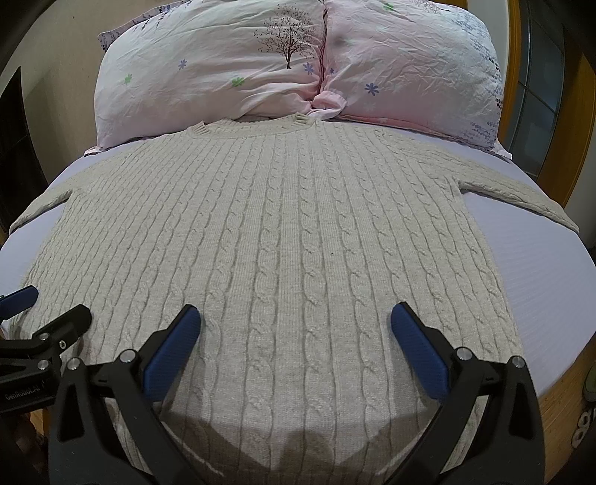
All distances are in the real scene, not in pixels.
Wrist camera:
<question>Measure how far the spot at pixel (449, 103) and the spot at pixel (278, 392) are from each other.</question>
<answer>about 502mm</answer>
<question>Farther one, the spot at pixel (313, 261) or the spot at pixel (146, 198)?</question>
<answer>the spot at pixel (146, 198)</answer>
<question>Is it the case that the spot at pixel (169, 280) is closer to the camera than the spot at pixel (278, 392)? (yes/no)</question>
<answer>no</answer>
<question>Report the depth value at the spot at pixel (336, 414).</question>
<answer>about 79mm</answer>
